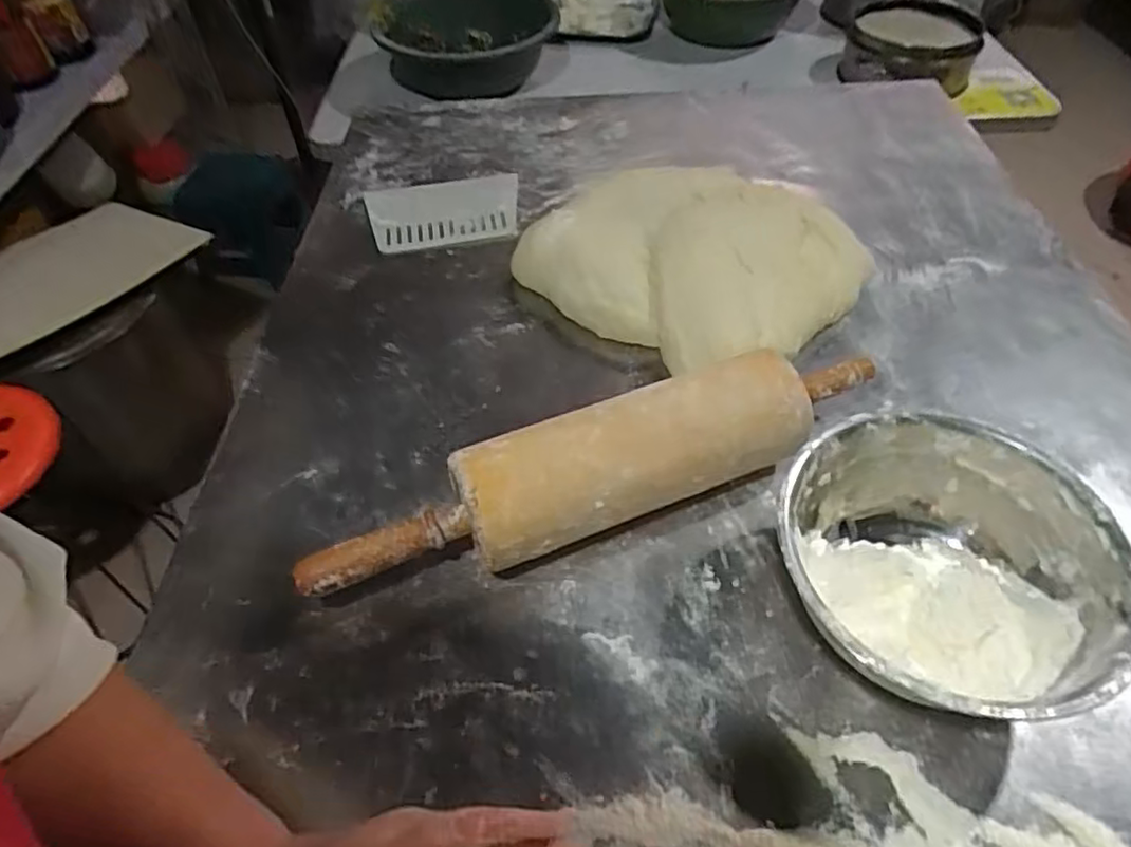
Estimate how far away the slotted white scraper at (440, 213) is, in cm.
67.8
